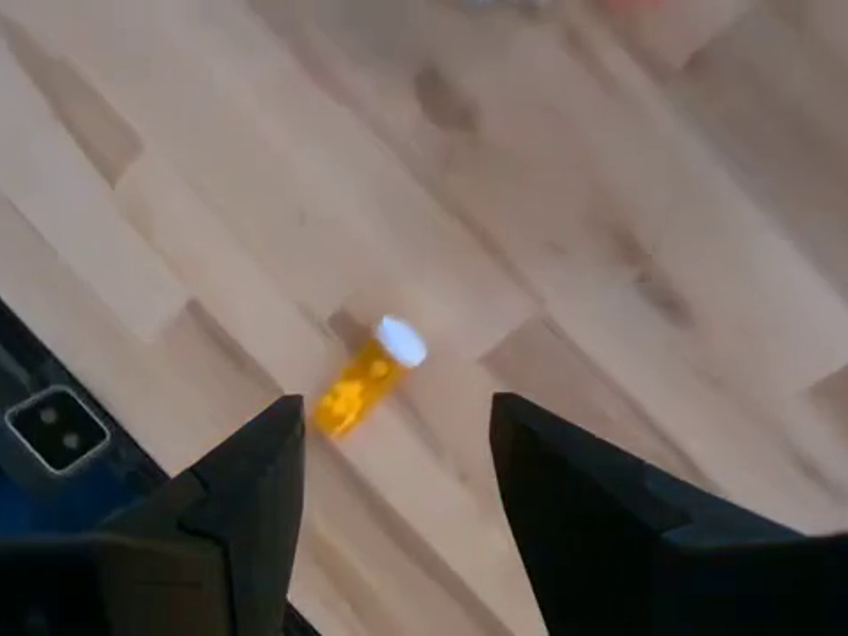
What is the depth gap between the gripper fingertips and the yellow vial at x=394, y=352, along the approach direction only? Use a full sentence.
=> Looking down the gripper's axis, the fingertips are behind the yellow vial at x=394, y=352 by 6.0 in.
